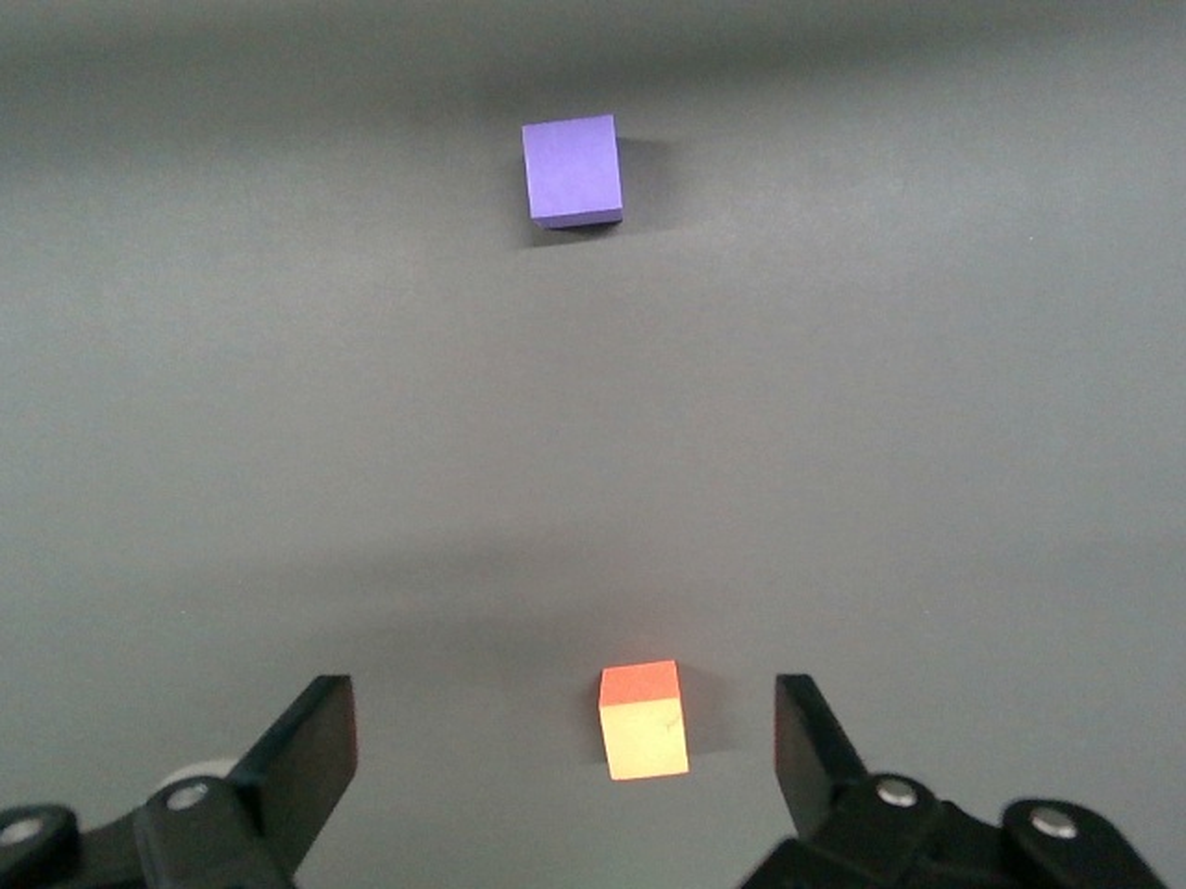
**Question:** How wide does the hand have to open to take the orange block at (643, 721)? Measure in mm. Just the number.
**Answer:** 62

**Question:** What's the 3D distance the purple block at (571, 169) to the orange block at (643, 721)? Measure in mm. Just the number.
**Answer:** 401

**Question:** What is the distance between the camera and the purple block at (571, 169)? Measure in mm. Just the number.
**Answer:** 477

